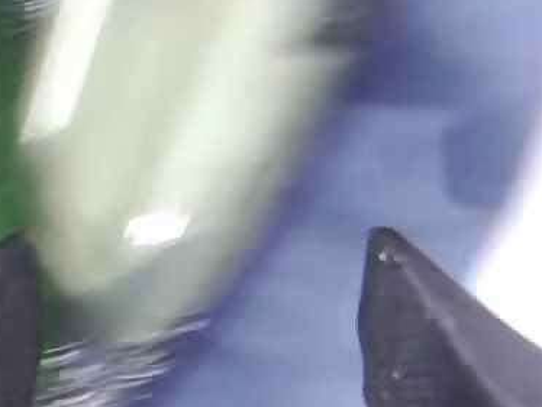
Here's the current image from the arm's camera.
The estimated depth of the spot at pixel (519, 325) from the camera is 221 mm.
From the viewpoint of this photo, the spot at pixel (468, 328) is 93 mm away.
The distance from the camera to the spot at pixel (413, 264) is 110 mm.
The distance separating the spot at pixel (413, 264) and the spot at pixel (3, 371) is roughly 61 mm.
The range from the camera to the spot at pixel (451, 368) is 89 mm.
